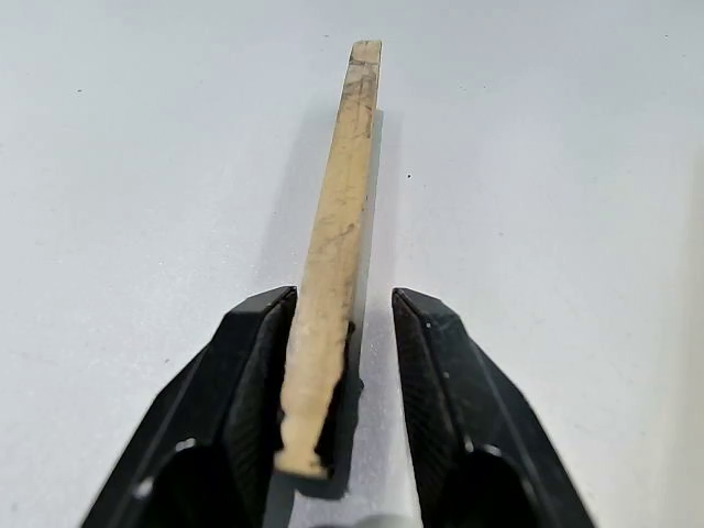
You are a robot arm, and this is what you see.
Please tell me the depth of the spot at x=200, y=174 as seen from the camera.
approx. 5.3 inches

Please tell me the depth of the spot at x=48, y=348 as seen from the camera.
approx. 3.9 inches

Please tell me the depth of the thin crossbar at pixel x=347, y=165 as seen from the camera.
approx. 4.1 inches

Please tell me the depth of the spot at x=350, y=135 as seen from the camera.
approx. 4.3 inches

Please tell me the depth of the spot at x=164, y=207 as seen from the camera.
approx. 4.9 inches

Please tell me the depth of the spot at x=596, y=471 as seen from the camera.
approx. 3.3 inches

